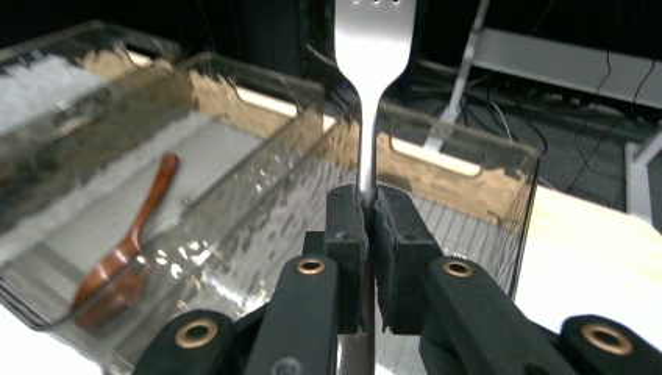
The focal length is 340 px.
What's the distance from my viewpoint to the metal fork at (372, 47)?
Approximately 117 mm
depth of point (167, 167) relative to point (60, 139), how much more
Approximately 64 mm
Under 3000 mm from the camera, point (298, 38)?
Yes
Let me check the distance from point (298, 38) to the metal fork at (372, 47).
Approximately 1360 mm
What is the distance between the camera and point (253, 42)?
Approximately 1399 mm
ok so point (266, 217) and point (497, 39), which one is further away from the camera in this shot
Point (497, 39)
